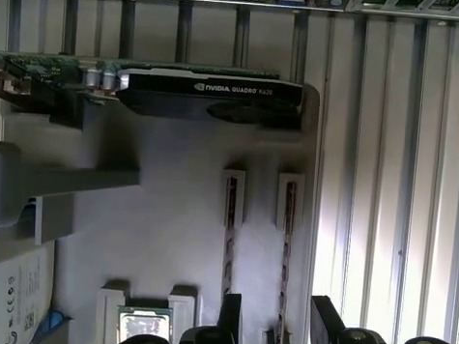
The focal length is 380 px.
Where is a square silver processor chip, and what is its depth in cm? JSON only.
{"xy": [137, 321], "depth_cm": 24.9}
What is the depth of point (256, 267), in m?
0.256
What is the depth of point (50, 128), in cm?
25.3
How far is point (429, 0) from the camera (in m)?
0.220
